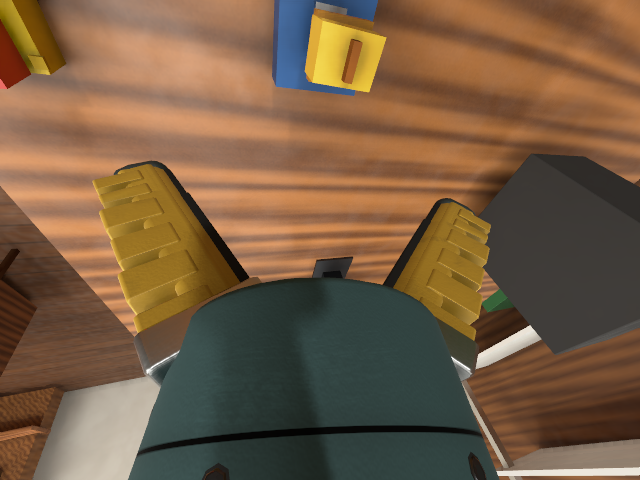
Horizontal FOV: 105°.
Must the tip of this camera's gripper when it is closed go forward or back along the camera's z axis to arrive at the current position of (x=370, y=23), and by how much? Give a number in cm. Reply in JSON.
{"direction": "forward", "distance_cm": 6.0}

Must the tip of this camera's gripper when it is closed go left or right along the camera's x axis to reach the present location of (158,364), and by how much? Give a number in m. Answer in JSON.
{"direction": "left", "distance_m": 0.025}

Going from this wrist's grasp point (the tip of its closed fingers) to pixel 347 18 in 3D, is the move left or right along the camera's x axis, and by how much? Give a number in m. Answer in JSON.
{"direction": "right", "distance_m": 0.024}

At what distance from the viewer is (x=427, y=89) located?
300 mm

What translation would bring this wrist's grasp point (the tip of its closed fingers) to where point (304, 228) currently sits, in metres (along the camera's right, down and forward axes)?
(-0.022, -0.005, 0.308)

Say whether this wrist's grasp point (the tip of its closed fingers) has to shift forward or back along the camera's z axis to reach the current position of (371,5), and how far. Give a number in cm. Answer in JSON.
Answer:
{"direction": "forward", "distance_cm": 8.8}

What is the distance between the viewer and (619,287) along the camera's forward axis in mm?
277

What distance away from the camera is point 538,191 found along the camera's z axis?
0.347 m

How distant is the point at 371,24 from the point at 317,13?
40mm

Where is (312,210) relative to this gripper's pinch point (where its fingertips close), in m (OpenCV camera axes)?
(-0.007, -0.033, 0.282)

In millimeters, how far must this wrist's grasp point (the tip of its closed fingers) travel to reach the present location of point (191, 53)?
215

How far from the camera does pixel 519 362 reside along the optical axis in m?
1.182

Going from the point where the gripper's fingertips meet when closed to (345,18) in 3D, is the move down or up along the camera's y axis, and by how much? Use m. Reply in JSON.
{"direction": "up", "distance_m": 0.138}

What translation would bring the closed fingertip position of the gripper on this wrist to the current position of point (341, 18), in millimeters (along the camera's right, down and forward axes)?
(20, -138, 54)

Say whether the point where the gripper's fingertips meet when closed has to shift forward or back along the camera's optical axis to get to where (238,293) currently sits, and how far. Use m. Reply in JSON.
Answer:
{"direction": "back", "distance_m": 0.069}

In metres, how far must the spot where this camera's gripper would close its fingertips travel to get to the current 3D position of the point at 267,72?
0.205

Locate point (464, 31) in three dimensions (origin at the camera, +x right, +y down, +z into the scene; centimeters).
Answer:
(15.4, -22.1, 26.3)

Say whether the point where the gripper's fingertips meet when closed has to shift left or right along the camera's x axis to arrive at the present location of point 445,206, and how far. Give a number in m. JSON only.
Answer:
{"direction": "right", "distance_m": 0.060}
